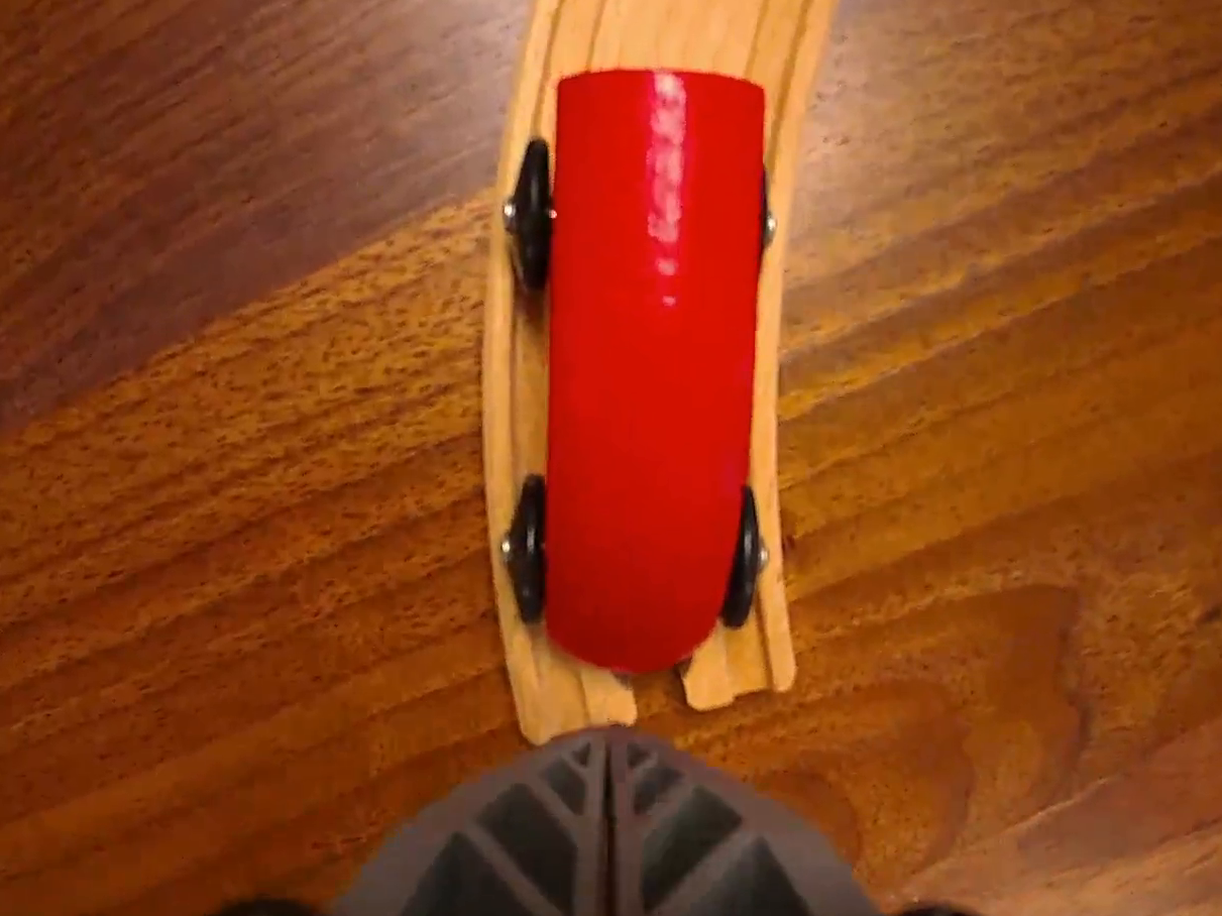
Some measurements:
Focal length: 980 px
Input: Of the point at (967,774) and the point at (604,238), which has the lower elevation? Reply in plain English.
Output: The point at (967,774) is lower.
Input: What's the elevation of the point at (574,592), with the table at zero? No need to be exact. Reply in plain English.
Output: Its height is 2 cm.
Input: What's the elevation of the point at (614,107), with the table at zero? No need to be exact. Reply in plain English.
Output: It's 3 cm up.
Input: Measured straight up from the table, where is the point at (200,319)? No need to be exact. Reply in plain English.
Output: Its height is 0 cm.
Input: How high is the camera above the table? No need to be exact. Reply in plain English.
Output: It's 14 cm up.
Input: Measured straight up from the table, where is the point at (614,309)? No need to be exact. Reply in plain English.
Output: It's 3 cm up.
